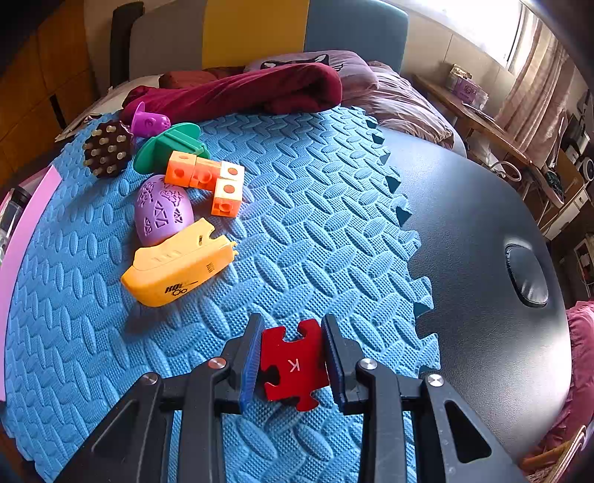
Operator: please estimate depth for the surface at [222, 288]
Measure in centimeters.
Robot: 14cm
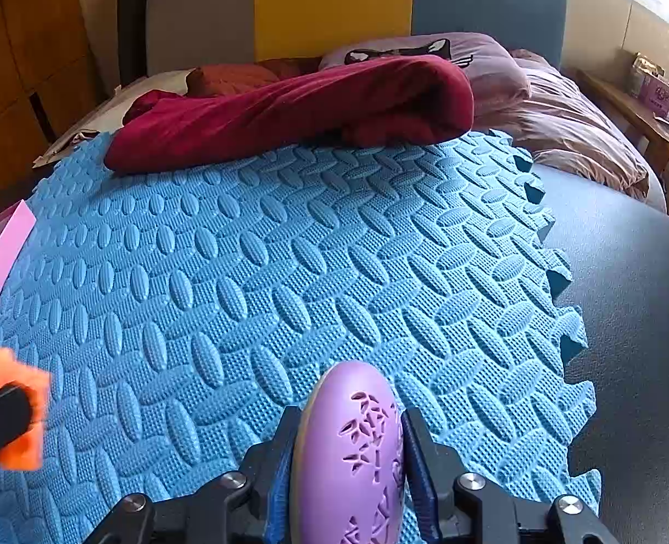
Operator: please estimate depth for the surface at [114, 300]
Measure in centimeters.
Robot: 17cm
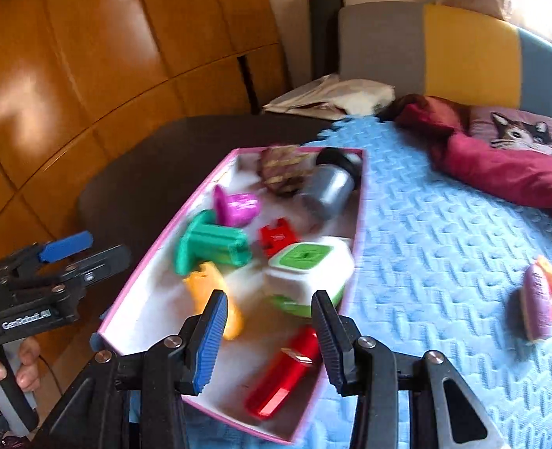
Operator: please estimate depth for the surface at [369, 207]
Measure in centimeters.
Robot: 25cm
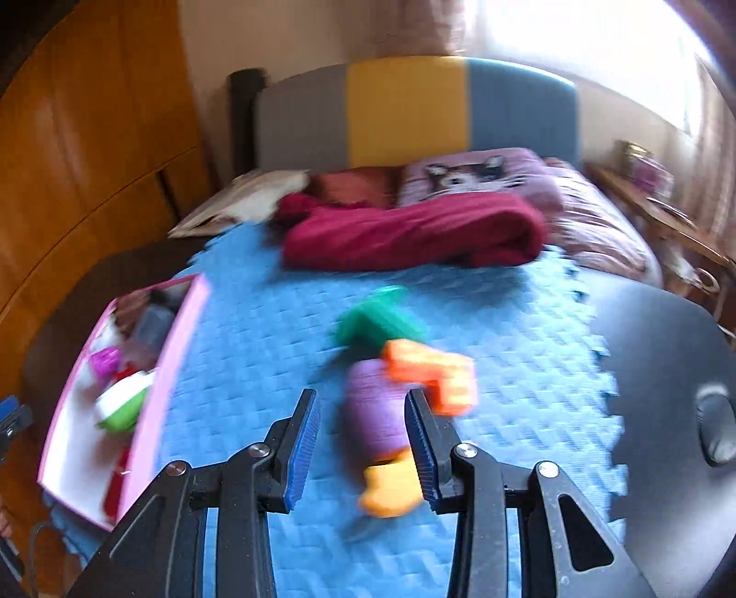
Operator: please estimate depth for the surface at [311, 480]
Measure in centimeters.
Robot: 17cm
